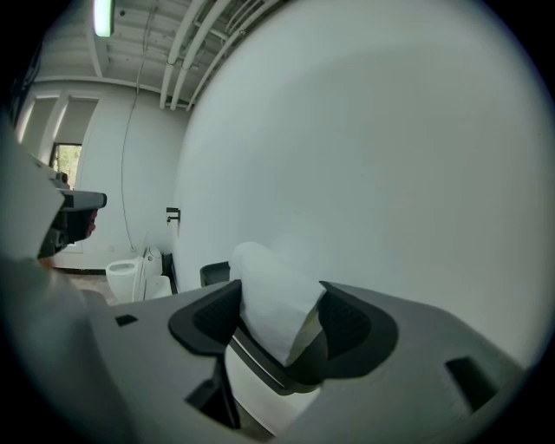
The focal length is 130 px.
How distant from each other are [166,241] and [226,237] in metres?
1.90

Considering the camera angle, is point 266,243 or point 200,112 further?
point 200,112

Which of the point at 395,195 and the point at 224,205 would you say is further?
the point at 224,205

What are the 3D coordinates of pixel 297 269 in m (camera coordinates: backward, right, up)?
(-0.155, 0.024, -0.062)

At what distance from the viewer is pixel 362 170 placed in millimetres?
107

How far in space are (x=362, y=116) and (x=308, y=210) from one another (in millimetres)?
120

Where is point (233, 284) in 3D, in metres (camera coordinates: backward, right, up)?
(-0.085, -0.032, -0.047)

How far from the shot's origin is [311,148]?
0.14 meters

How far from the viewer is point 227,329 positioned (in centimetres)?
7.0

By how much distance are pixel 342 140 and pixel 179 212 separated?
1110 millimetres

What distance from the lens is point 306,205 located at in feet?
0.49

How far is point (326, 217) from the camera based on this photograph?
132 millimetres

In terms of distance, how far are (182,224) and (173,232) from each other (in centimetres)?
65.8

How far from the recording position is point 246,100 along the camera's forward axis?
26.4 centimetres

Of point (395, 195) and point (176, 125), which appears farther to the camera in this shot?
point (176, 125)

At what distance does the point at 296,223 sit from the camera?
158 mm

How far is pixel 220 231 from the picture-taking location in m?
0.30

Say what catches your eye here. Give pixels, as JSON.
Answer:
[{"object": "holder", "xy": [214, 271]}, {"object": "roll", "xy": [270, 305]}]
